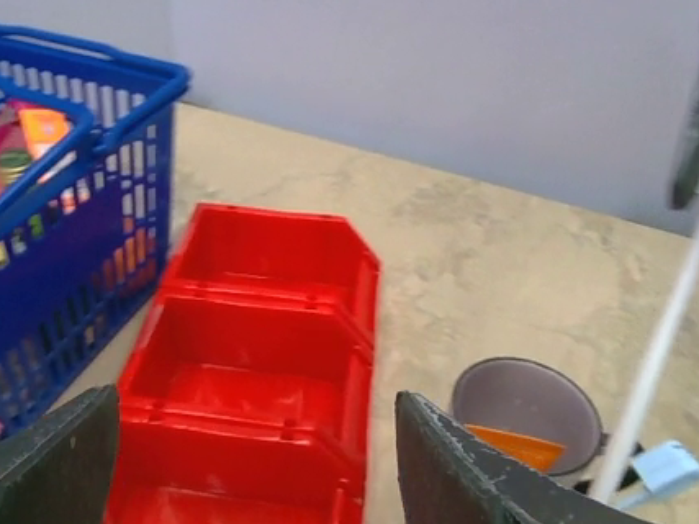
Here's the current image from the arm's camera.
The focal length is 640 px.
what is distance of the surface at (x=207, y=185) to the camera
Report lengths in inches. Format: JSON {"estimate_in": 29.7}
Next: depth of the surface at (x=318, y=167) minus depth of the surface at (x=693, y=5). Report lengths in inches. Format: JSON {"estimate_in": 5.6}
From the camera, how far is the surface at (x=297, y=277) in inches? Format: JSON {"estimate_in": 24.6}
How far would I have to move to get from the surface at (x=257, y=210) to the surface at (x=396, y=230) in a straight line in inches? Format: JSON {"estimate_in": 7.3}
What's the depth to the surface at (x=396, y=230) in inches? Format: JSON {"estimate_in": 28.1}
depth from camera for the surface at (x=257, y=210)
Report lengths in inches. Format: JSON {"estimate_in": 23.1}
